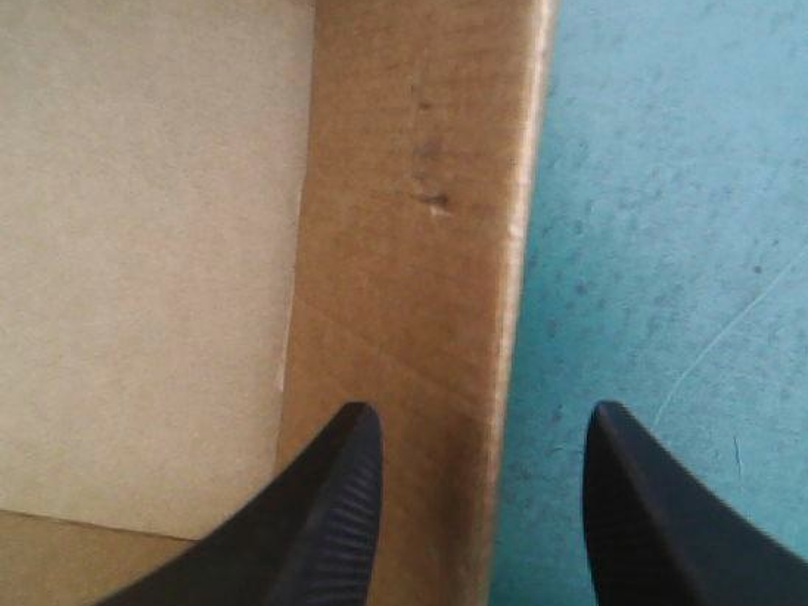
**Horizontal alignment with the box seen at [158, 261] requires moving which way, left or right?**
left

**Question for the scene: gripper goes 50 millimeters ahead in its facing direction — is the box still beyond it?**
Yes.

